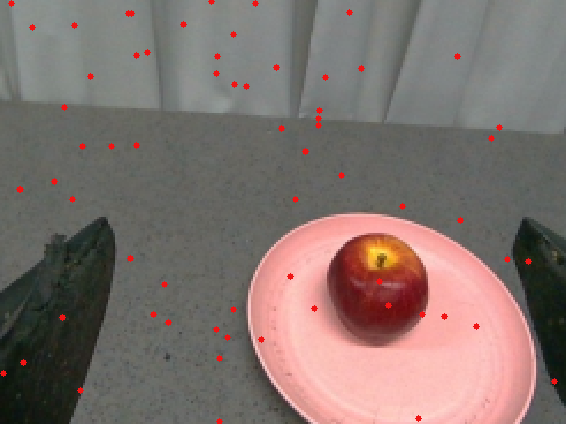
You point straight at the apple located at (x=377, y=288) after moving 0.073 m to the right and 0.201 m down.
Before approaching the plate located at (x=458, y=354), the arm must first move 0.145 m to the right and 0.269 m down.
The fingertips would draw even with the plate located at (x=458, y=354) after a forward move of 0.167 m.
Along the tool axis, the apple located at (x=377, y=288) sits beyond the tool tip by 0.173 m.
